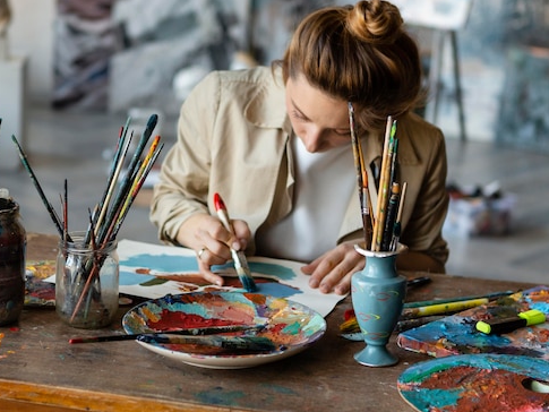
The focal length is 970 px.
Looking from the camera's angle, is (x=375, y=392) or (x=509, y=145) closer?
(x=375, y=392)

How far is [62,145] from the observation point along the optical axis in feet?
19.7

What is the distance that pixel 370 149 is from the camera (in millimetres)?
2017

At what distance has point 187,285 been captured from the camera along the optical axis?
173cm

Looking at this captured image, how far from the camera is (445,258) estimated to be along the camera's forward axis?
2.12 m

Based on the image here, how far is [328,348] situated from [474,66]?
568cm

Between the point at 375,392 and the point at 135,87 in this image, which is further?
the point at 135,87

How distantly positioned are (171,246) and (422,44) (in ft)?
17.2

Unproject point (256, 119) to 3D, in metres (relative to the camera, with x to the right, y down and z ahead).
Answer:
(-0.04, -0.18, 2.06)

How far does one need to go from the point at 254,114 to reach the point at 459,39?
5090 millimetres

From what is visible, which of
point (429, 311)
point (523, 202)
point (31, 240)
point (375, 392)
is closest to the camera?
point (375, 392)

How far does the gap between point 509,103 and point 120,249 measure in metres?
5.22

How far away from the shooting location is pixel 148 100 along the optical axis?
7038 millimetres

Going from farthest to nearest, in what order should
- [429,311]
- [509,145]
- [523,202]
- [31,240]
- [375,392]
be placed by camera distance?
1. [509,145]
2. [523,202]
3. [31,240]
4. [429,311]
5. [375,392]

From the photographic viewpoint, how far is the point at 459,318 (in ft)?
5.20

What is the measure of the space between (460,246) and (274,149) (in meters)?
2.66

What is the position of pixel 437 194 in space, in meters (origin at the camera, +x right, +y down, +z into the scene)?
(0.35, -0.03, 2.08)

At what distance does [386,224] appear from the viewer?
1376mm

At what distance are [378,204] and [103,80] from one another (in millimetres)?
5953

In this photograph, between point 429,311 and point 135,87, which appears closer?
point 429,311

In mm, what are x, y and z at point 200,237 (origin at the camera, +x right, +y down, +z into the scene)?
(-137, 58, 1819)

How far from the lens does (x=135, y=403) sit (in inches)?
49.6

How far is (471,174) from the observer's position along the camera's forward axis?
5.82 m
